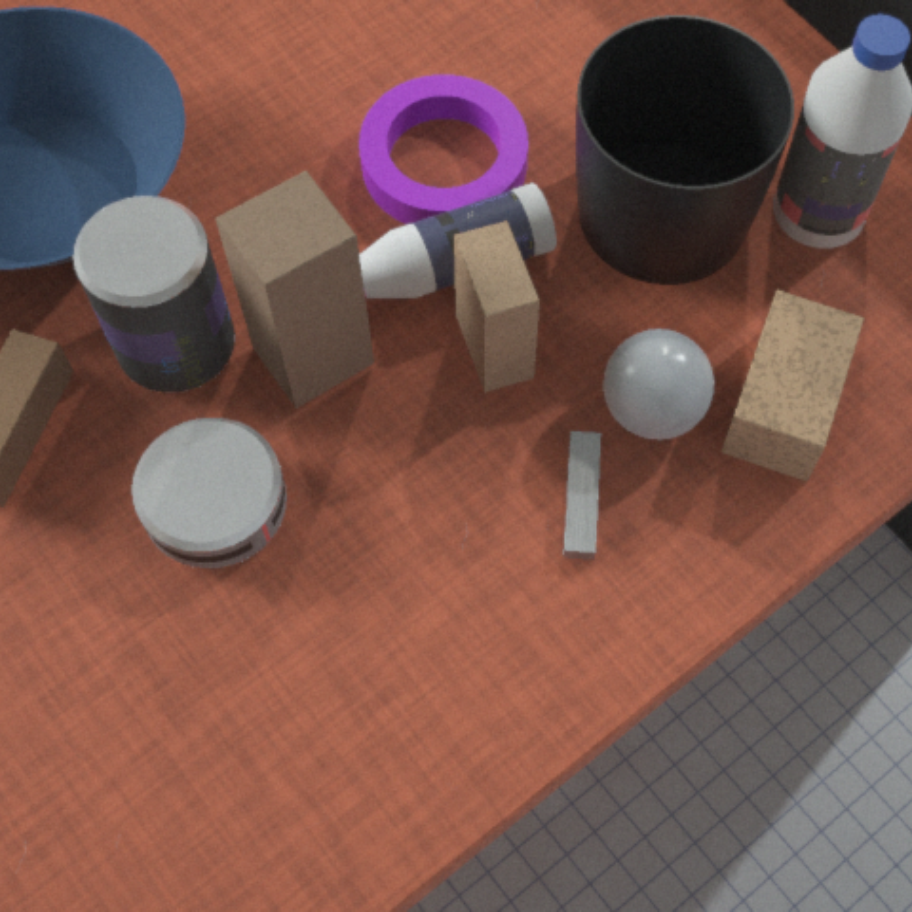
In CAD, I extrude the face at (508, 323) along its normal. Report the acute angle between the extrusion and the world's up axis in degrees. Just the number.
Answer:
90
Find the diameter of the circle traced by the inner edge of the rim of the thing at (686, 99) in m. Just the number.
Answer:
0.13
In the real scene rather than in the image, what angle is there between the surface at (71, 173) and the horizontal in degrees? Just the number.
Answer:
0
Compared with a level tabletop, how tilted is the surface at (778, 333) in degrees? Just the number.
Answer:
0
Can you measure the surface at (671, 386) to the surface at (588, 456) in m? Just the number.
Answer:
0.07
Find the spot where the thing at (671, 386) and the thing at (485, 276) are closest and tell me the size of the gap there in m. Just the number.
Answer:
0.04
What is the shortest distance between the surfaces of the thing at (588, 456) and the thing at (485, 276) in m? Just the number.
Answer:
0.05
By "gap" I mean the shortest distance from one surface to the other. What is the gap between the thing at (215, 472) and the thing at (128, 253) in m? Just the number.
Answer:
0.04
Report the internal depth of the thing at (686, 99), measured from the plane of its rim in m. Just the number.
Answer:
0.11
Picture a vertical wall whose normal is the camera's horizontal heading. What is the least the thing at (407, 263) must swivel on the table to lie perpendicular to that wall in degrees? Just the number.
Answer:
70
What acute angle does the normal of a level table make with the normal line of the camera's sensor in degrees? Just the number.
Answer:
25
